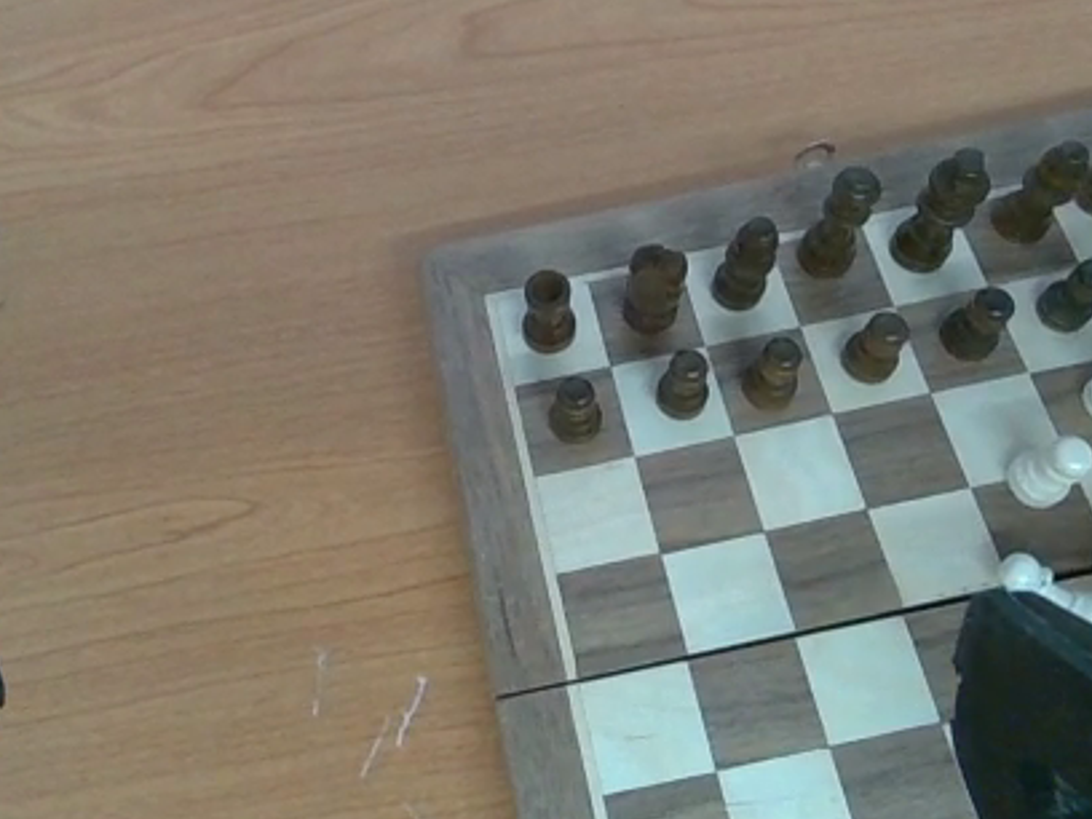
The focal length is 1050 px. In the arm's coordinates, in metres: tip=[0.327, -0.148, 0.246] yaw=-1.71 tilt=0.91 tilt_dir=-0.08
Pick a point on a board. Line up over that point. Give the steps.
Board: pixel (654, 550)
Spot straight below the gripper: (525, 763)
Gap right in the picture ~ 0.039 m
Gap up in the picture ~ 0.056 m
Picture right, in the arm's axes = (cos(yaw), sin(yaw)) = (cos(-1.71), sin(-1.71)) = (-0.139, -0.990)
Picture up, in the arm's axes = (-sin(yaw), cos(yaw)) = (0.990, -0.139)
Move = gap right * picture right + gap up * picture up = 0.039 * (-0.139, -0.990) + 0.056 * (0.990, -0.139) = (0.050, -0.046) m
Target = tip + move = (0.327, -0.148) + (0.050, -0.046) = (0.377, -0.194) m
Length of the move = sqrt(0.050**2 + (-0.046)**2) = 0.068 m
Lined up already (within 0.02 m)? 0.068 >= 0.02, so no
